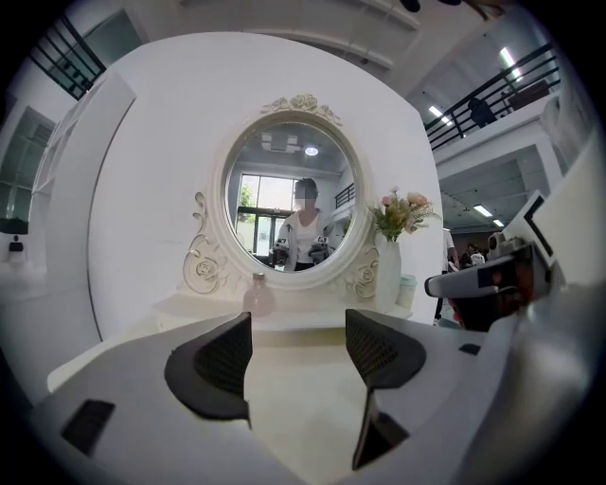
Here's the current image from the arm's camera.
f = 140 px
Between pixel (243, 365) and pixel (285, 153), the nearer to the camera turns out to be pixel (243, 365).
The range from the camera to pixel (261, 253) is 430 millimeters.
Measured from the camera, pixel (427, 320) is 562 millimeters away.
